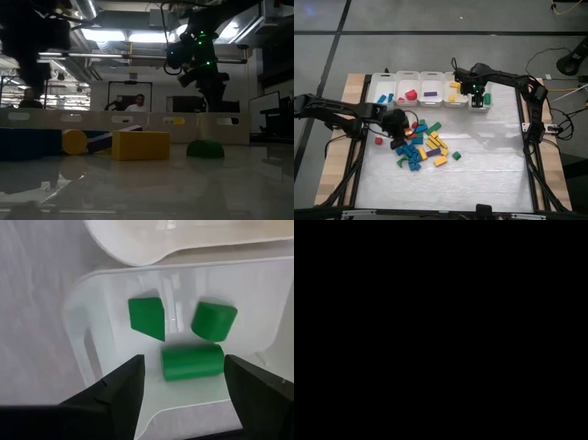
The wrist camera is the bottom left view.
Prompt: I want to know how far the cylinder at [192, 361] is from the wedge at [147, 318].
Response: ~6.5 centimetres.

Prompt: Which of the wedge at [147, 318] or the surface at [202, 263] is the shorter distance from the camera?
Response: The surface at [202, 263].

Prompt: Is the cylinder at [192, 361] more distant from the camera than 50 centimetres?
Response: No.

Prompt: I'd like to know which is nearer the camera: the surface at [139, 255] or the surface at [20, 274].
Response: The surface at [139, 255].

